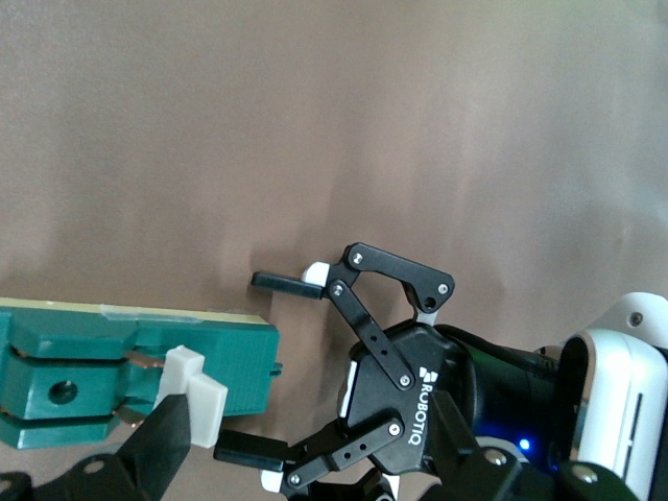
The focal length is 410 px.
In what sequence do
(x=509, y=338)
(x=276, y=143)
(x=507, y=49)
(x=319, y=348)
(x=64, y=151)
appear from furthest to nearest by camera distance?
(x=509, y=338) > (x=507, y=49) > (x=319, y=348) > (x=276, y=143) > (x=64, y=151)

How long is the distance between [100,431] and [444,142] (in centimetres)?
25.9

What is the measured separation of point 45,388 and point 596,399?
0.200 m

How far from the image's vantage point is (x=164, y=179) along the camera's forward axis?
0.195m

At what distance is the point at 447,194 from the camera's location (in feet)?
0.969

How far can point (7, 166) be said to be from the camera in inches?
6.44

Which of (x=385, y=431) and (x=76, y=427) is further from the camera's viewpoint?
(x=385, y=431)

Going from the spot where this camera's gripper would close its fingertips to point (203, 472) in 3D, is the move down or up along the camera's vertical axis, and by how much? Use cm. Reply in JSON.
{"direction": "down", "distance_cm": 6.3}

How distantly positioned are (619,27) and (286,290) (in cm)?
42.4

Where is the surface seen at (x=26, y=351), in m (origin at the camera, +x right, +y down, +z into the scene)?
(-0.109, 0.035, 0.141)

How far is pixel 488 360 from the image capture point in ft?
0.641

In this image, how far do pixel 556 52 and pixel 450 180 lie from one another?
0.165 m

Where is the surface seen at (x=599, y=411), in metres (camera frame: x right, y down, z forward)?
(0.098, 0.060, 0.150)

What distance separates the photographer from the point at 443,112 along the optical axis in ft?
0.931

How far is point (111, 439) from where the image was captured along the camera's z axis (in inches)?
7.65

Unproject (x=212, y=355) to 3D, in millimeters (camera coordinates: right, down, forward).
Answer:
(-57, 47, 185)

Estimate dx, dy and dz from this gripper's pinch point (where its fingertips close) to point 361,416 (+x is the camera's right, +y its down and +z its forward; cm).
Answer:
(2.4, 2.4, 4.0)

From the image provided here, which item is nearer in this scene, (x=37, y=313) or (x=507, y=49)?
(x=37, y=313)

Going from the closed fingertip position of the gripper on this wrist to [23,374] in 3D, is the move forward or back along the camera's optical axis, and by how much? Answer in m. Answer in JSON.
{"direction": "back", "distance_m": 0.025}

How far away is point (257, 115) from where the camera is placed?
0.705ft

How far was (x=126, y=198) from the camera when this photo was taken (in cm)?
18.8

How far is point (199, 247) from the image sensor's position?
0.208m

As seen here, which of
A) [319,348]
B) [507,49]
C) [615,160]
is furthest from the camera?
[615,160]

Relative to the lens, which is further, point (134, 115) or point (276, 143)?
point (276, 143)

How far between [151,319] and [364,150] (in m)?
0.156

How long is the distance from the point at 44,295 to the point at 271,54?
16.1 centimetres

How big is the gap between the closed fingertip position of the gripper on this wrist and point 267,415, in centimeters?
9.1
